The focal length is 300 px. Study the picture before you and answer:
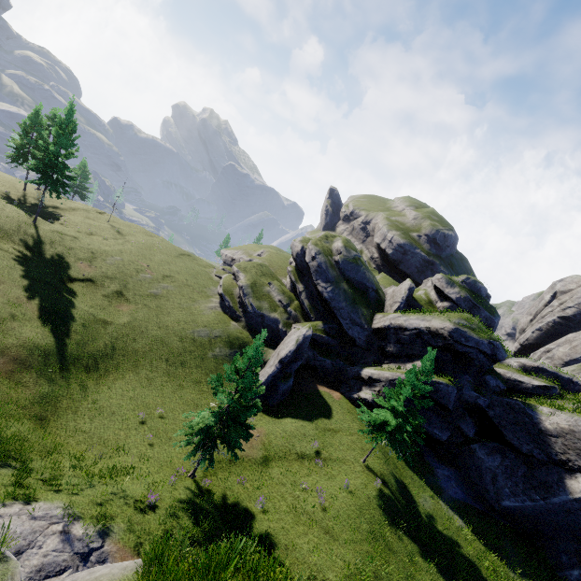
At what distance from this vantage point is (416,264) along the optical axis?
55050mm

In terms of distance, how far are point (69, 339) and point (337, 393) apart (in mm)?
25997

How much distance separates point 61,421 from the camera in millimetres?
20064

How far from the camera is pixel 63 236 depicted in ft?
125

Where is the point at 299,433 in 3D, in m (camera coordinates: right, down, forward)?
(0.79, 12.46, 25.84)

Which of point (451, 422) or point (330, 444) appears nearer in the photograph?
point (330, 444)

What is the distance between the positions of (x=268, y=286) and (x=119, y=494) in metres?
29.6

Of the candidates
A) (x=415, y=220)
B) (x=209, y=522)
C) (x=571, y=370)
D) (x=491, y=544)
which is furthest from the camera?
(x=415, y=220)

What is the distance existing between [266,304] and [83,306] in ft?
65.4

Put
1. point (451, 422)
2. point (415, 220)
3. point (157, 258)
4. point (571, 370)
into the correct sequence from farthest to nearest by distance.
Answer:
point (415, 220) → point (157, 258) → point (571, 370) → point (451, 422)

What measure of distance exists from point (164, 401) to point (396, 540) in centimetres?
1999

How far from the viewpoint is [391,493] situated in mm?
21785

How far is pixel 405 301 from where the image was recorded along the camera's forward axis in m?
35.4

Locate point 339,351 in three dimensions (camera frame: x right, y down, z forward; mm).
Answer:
(6055, 7534, 36679)

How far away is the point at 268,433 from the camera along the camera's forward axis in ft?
84.0

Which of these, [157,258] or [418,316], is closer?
[418,316]

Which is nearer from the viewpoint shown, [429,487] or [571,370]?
[429,487]

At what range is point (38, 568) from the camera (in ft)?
33.0

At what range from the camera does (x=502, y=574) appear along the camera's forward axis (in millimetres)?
19859

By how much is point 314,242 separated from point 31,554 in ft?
116

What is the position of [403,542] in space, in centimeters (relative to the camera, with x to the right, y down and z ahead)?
(714, 1594, 1880)

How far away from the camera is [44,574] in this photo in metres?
10.0

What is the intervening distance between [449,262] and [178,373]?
2103 inches
